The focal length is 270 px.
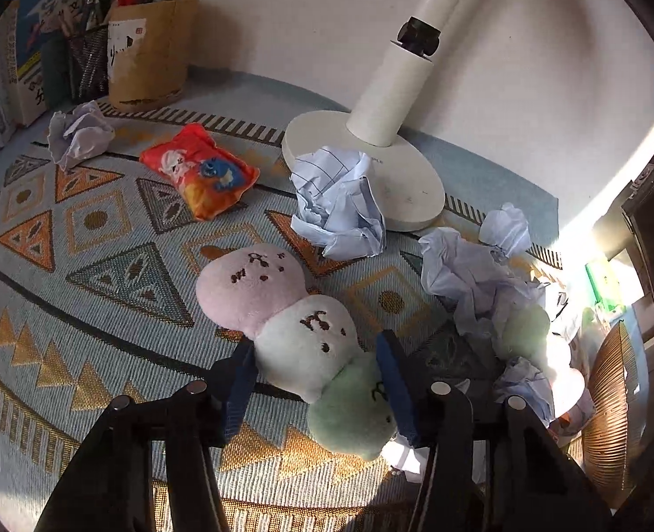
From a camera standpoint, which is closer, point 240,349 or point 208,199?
point 240,349

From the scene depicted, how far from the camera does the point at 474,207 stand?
0.28m

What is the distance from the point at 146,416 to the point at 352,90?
32.5cm

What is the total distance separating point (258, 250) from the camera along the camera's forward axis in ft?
0.41

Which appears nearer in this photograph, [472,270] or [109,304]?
[109,304]

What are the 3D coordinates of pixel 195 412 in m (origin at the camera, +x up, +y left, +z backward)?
(-0.042, 0.037, -0.062)

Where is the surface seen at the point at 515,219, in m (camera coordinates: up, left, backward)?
(0.043, -0.178, -0.208)

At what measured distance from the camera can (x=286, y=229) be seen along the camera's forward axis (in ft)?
0.55

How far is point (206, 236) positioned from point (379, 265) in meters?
0.11

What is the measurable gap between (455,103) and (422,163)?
0.334 feet

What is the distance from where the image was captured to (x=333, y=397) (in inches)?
3.78

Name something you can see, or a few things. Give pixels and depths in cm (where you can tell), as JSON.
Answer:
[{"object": "red snack packet", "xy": [199, 170], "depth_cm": 14.0}, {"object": "three-ball plush skewer toy", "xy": [275, 298], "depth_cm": 11.2}, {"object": "mesh pen cup", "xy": [87, 61]}, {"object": "cardboard pen holder", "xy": [153, 47]}]

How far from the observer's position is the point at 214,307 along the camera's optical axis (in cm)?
10.8

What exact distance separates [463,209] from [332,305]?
0.22 metres

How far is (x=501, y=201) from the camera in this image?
30.0 cm

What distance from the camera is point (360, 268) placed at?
6.69 inches

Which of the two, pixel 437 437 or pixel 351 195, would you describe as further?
pixel 351 195

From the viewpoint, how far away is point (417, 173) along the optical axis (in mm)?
232
